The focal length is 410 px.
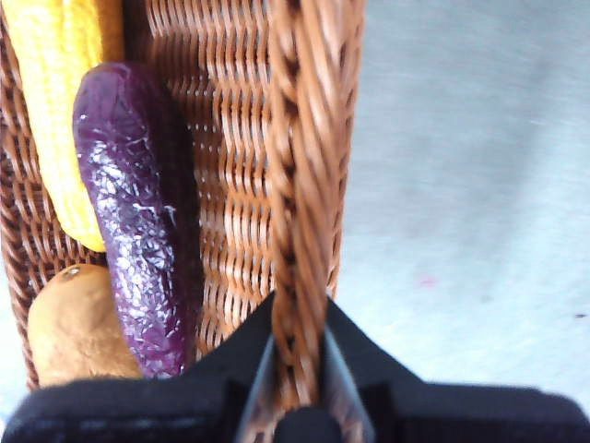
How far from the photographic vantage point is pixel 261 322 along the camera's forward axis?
0.344 feet

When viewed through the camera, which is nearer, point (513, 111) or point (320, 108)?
point (320, 108)

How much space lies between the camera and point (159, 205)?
0.534ft

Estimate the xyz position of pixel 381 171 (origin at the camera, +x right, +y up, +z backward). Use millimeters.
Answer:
(55, 34, -288)

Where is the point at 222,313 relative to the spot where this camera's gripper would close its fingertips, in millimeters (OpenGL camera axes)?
(-36, -17, -56)

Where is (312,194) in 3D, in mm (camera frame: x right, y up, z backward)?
(2, 6, -98)

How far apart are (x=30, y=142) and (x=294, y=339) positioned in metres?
0.18

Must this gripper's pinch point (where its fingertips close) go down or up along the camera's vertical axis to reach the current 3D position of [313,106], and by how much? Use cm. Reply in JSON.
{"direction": "up", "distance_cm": 5.2}

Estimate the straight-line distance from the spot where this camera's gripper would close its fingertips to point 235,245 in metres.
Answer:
0.06

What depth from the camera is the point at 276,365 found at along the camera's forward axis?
10.8cm

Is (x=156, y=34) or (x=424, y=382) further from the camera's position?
(x=156, y=34)

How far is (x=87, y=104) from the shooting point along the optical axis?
155mm

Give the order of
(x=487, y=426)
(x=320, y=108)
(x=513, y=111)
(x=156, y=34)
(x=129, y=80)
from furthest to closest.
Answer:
1. (x=513, y=111)
2. (x=156, y=34)
3. (x=129, y=80)
4. (x=320, y=108)
5. (x=487, y=426)

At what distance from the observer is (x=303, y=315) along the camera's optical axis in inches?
4.05

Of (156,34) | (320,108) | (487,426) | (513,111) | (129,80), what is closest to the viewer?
(487,426)

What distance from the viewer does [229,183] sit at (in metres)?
0.17

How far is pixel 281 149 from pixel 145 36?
0.13 meters

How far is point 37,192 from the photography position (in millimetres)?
214

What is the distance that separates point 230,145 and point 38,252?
4.99 inches

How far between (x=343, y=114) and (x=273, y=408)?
77 millimetres

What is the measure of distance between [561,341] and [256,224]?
222 mm

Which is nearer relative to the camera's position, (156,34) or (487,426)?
(487,426)

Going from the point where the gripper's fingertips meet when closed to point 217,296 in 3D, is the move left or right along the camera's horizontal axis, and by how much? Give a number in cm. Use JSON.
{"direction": "left", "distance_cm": 3.9}

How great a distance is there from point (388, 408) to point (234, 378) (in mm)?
31

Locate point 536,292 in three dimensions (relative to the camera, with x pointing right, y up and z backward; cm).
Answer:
(15.0, -4.6, -26.7)

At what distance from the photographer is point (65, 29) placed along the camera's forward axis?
17.2cm

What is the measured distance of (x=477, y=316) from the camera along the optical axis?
282 millimetres
